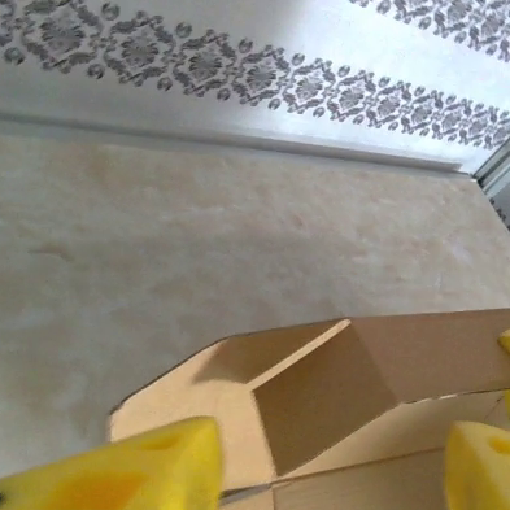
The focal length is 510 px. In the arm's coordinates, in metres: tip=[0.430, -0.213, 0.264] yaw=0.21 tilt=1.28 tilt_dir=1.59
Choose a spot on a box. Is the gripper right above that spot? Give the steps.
Box: pixel (336, 410)
Going straight down, the gripper lands: below the image
Error right in the image ≈ 0.051 m
Error up in the image ≈ 0.059 m
Image right, in the arm's axes = (cos(yaw), sin(yaw)) = (cos(0.21), sin(0.21)) = (0.978, 0.208)
Image up, in the arm's axes = (-sin(yaw), cos(yaw)) = (-0.208, 0.978)
Move = error right × image right + error up × image up = 0.051 × (0.978, 0.208) + 0.059 × (-0.208, 0.978) = (0.038, 0.068) m
Goal = tip + move = (0.430, -0.213) + (0.038, 0.068) = (0.468, -0.145) m
Length of the move = √(0.038² + 0.068²) = 0.078 m
Lined up (within 0.02 m)? 0.078 ≥ 0.02, so no
